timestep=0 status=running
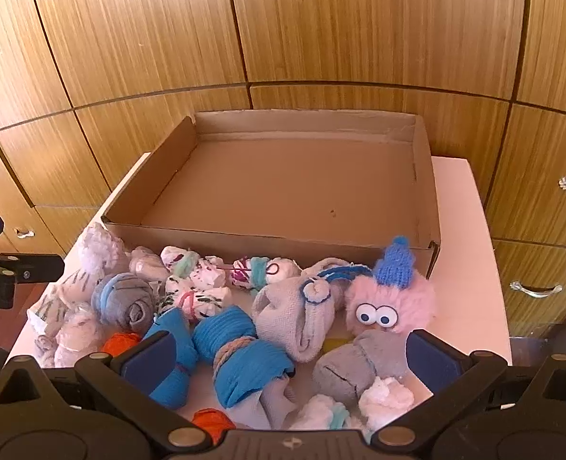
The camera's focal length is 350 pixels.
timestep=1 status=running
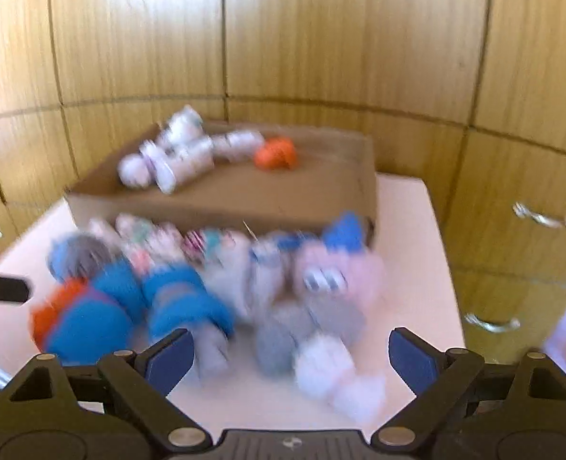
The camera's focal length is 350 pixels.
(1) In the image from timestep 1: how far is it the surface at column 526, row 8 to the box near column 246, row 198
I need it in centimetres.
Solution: I'd say 42.5 cm.
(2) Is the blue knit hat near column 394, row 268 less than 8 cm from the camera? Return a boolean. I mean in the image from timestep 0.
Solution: false
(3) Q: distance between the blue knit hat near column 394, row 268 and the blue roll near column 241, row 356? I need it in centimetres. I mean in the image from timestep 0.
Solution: Estimated: 10.0 cm.
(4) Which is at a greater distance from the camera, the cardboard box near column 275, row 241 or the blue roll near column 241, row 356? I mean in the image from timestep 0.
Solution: My answer is the cardboard box.
